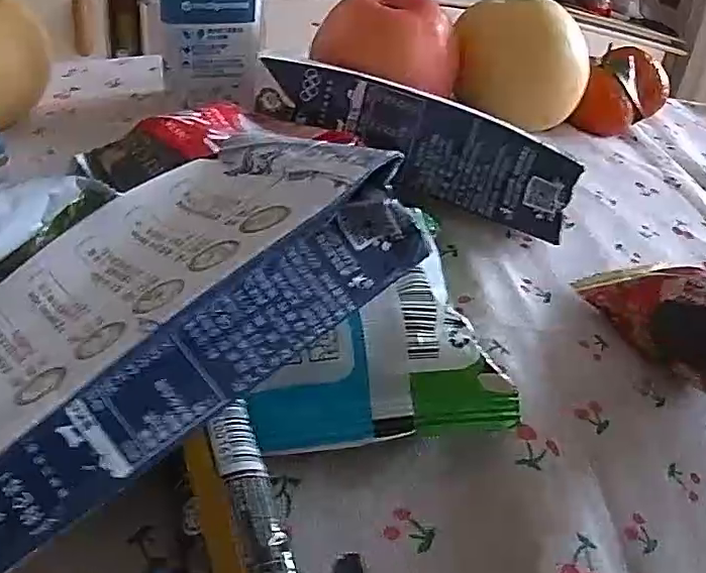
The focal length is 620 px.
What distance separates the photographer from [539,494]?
0.485 feet

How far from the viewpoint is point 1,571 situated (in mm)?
94

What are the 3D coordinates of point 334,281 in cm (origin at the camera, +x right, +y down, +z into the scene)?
(-0.4, -0.1, 14.1)

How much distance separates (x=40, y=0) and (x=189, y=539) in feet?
4.218

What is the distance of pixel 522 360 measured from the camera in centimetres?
18.8

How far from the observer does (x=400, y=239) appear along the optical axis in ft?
0.493

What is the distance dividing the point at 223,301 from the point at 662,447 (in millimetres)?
139

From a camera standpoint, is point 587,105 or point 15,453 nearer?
point 15,453

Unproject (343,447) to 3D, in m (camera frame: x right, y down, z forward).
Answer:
(-0.002, 0.039, 0.146)

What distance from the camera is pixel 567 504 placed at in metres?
0.147

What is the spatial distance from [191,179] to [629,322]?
0.154 m

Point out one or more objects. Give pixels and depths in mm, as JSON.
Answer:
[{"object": "apple", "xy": [391, 39], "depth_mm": 284}, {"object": "blue-and-white carton", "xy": [143, 337], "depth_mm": 113}, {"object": "green-and-white pouch", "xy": [426, 367], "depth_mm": 150}]

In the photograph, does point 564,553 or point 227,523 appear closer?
point 227,523

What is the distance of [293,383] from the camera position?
144mm

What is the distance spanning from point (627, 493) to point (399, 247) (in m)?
0.093

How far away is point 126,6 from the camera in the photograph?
116.4 centimetres

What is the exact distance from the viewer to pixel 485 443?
0.159 meters

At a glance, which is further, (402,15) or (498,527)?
(402,15)
